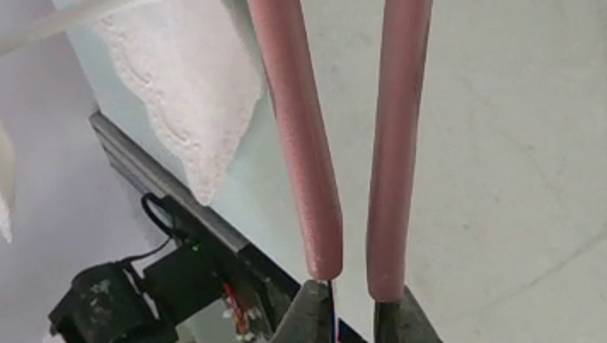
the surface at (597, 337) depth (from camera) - 269 millimetres
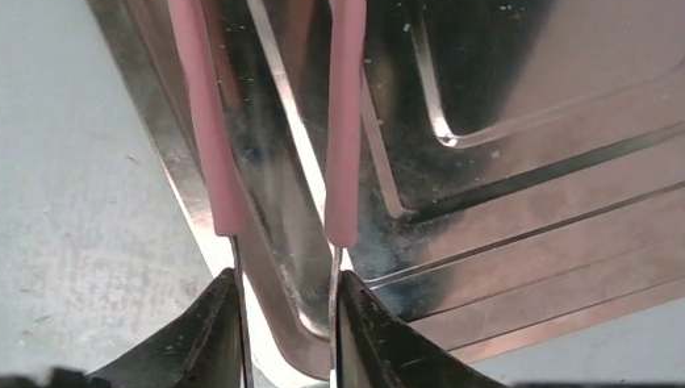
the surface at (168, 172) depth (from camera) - 170 millimetres
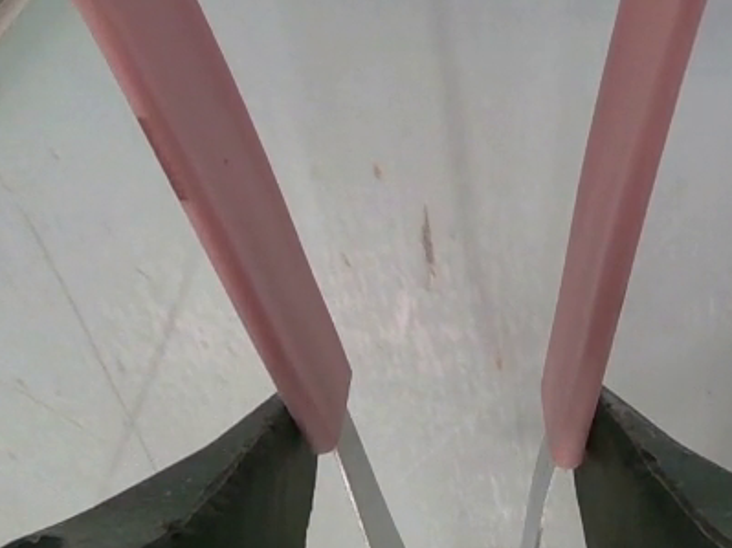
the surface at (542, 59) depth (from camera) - 181 millimetres
